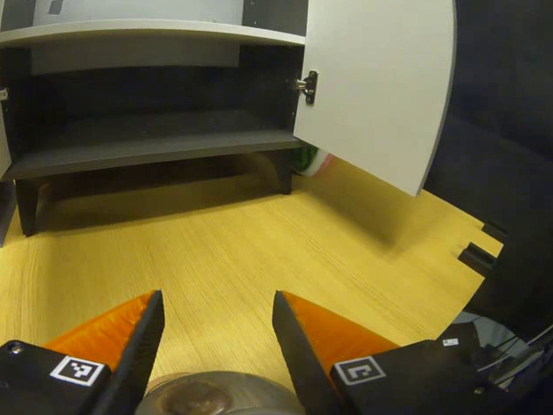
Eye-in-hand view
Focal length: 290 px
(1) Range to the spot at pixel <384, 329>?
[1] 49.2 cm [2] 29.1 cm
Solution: 2
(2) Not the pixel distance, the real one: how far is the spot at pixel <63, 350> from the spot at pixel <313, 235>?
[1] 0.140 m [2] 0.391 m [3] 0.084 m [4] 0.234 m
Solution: 2
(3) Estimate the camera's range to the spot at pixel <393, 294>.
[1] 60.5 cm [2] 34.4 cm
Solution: 2
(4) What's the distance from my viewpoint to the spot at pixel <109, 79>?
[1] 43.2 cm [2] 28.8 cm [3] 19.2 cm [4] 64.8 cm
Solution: 1
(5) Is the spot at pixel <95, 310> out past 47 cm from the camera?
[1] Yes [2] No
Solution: 2
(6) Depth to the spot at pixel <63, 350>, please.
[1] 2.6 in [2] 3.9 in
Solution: 1
